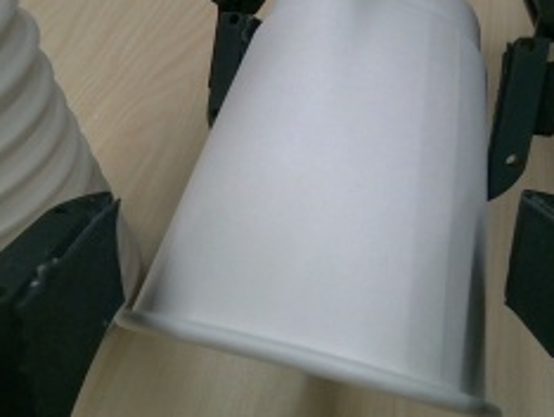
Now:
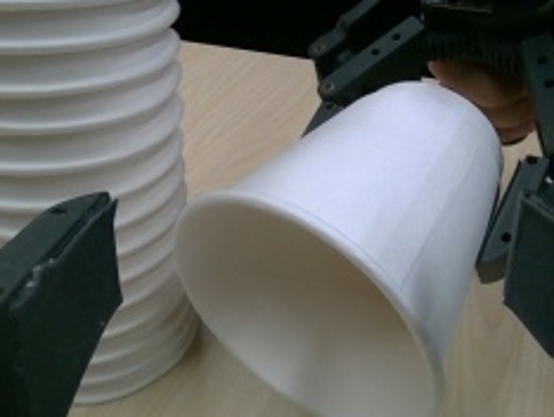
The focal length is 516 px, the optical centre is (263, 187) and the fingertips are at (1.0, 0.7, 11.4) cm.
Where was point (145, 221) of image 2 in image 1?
[38, 172]
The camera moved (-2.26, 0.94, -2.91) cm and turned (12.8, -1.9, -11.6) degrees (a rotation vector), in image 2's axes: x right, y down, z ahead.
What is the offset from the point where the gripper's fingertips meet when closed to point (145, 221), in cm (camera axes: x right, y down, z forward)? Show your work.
Same point in image 1: (38, 172)
Lens distortion: small
Without the rotation = (38, 172) rotated by (-12.8, 1.9, 11.6) degrees = (52, 244)
Shift in x = 52 - 145 = -93 px
Pixels from centre = 52 - 263 = -211 px
Depth = (focal length · move right - pixels from centre · move ahead) / shift = (516 · (-2.26) - (-211) · (-2.91)) / (-93) = (-1166.16 - 614.01) / (-93) = -1780.17 / (-93) = 19.1 cm
Right of the camera = (x - centre x) · depth / focal length = (145 - 263) · 19.1 / 516 = -4.4 cm
Down from the camera = (y - centre y) · depth / focal length = (221 - 187) · 19.1 / 516 = 1.3 cm
Offset = (right, down, depth) - fingertips = (-4.4, 1.3, 19.1) - (1.0, 0.7, 11.4) = (-5.4, 0.6, 7.7) cm
Is that point where the fingertips would close? no
